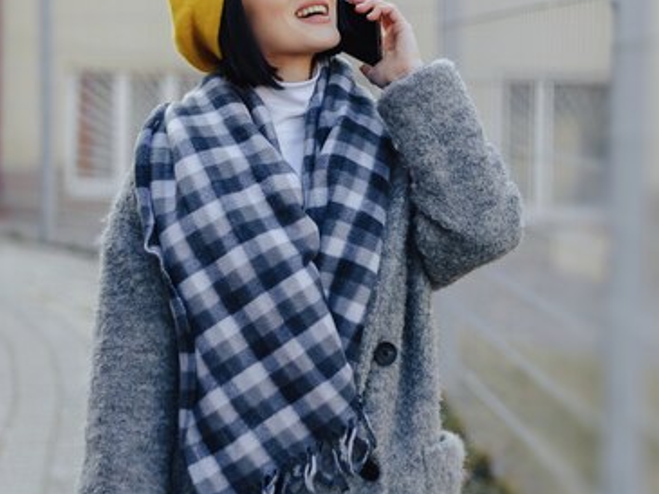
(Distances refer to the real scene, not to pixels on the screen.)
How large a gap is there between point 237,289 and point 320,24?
0.40 m

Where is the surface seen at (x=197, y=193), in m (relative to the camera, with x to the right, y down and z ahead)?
(-0.17, -0.07, 2.32)

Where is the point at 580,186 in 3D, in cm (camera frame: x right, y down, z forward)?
(58, -14, 412)

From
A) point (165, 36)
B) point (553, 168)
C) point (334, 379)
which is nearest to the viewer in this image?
point (334, 379)

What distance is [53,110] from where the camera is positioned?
822 centimetres

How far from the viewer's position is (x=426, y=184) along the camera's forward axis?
2.37 meters

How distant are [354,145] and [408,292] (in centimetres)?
22

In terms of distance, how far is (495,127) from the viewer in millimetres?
4650

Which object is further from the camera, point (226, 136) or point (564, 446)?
point (564, 446)

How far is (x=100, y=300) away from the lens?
2.40m

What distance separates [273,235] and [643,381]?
1.44 metres

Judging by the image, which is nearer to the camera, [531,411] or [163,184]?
[163,184]

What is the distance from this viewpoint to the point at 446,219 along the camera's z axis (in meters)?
2.35

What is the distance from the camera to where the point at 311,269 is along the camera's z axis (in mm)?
2293

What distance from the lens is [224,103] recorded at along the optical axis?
7.90 ft

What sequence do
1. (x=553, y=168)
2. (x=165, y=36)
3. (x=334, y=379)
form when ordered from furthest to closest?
(x=165, y=36), (x=553, y=168), (x=334, y=379)

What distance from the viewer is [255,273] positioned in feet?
7.53

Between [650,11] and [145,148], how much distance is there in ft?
4.90

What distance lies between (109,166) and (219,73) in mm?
3576

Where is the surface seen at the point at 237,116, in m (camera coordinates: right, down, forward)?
(-0.12, -0.17, 2.38)

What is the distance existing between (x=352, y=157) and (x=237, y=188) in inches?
6.4

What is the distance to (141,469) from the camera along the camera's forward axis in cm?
232

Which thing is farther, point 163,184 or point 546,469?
point 546,469
